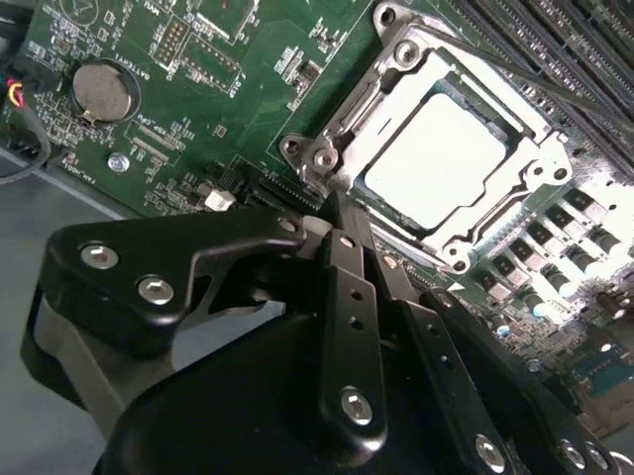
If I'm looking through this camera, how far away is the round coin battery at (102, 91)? That's 14.0 cm.
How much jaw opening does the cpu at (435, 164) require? Just about 4.5 cm.
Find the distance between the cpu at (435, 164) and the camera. The cpu at (435, 164) sits about 15.1 cm away.
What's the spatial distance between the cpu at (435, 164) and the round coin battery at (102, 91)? About 12.6 cm apart.
